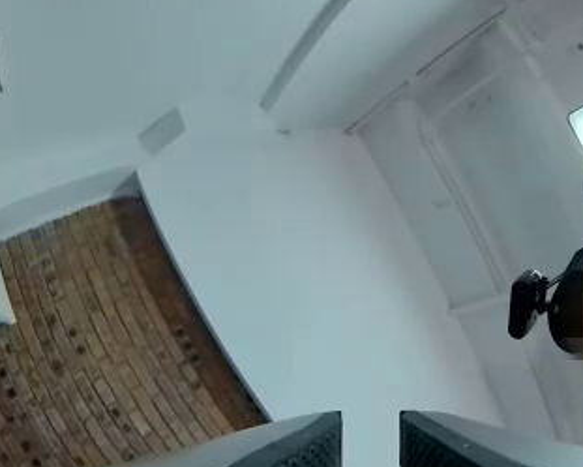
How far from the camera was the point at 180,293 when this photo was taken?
4.251 ft

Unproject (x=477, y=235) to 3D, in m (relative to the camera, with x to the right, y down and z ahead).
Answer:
(1.246, -0.019, 1.659)

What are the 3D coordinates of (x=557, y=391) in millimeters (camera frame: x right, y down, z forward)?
(2040, 1216, 1363)

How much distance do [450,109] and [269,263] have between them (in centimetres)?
155.8

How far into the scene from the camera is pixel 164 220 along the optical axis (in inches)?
49.68

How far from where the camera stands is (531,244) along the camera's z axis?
1.47 m

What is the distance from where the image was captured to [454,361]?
1.77 meters

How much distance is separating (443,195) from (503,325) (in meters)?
1.11

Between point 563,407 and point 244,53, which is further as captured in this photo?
point 563,407

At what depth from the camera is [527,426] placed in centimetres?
158.3

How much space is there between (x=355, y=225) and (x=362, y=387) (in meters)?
0.99

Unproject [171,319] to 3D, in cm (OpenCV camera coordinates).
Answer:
(-54.1, 36.3, 122.8)

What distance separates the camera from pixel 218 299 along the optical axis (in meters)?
1.24

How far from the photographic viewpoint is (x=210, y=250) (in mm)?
1305

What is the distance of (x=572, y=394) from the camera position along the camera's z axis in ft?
4.14

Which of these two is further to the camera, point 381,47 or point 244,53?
point 381,47

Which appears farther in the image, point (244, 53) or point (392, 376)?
point (392, 376)

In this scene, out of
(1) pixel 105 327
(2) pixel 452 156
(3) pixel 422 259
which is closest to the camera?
(1) pixel 105 327

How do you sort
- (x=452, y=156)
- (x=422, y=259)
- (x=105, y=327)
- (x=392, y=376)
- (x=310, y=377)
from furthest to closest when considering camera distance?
(x=422, y=259) → (x=452, y=156) → (x=392, y=376) → (x=310, y=377) → (x=105, y=327)

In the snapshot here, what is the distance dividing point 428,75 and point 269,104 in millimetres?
1071

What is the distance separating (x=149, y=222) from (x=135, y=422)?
874 mm

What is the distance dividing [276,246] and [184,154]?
2.054 ft

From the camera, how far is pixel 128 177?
4.250 feet
